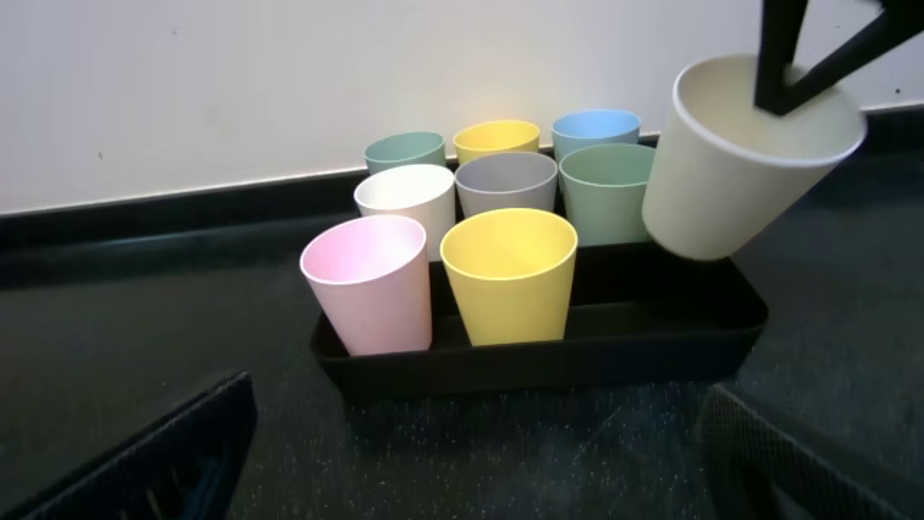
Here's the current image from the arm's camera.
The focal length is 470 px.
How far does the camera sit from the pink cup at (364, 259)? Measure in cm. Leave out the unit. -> 29.5
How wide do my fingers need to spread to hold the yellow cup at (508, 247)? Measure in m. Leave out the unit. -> 0.065
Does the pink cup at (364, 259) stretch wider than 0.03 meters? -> yes
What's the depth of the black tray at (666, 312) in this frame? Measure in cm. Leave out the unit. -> 31.8
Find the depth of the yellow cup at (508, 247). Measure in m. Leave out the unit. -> 0.291
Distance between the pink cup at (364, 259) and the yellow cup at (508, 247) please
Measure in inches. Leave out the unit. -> 3.6
